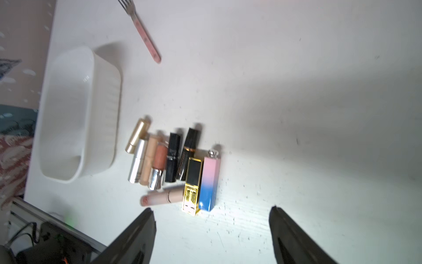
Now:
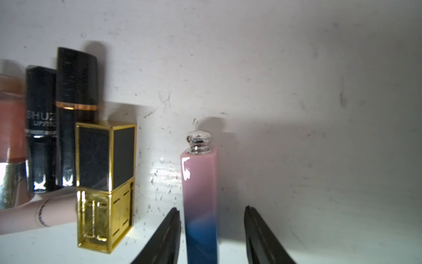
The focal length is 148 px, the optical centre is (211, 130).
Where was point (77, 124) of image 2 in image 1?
[189, 157]
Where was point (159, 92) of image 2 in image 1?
[220, 145]
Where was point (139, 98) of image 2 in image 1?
[211, 147]
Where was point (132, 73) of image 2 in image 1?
[210, 136]
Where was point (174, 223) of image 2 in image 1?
on the gripper
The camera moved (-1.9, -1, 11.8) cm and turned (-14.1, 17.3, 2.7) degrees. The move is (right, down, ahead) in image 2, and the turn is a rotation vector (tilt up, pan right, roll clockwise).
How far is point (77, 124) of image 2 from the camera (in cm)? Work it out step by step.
Match in image 1: (189, 157)
Lens distortion: small
With the camera's turn undone = (189, 157) rotated by (14.1, -17.3, -2.7) degrees = (141, 123)
Disparity in x = 141 - 77 = 64 px
Pixels from centre = 141 - 211 = -70 px
Depth = (focal length * move right - pixels from centre * move ahead) / disparity = (148 * (-1.9) - (-70) * 11.8) / 64 = (-281.2 - (-826)) / 64 = 544.8 / 64 = 8.5 cm
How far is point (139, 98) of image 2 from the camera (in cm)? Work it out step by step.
Match in image 1: (211, 147)
Lens distortion: small
With the camera's turn undone = (211, 147) rotated by (14.1, -17.3, -2.7) degrees = (165, 111)
Disparity in x = 165 - 139 = 26 px
Pixels from centre = 165 - 211 = -46 px
Depth = (focal length * move right - pixels from centre * move ahead) / disparity = (148 * (-1.9) - (-46) * 11.8) / 26 = (-281.2 - (-542.8)) / 26 = 261.6 / 26 = 10.1 cm
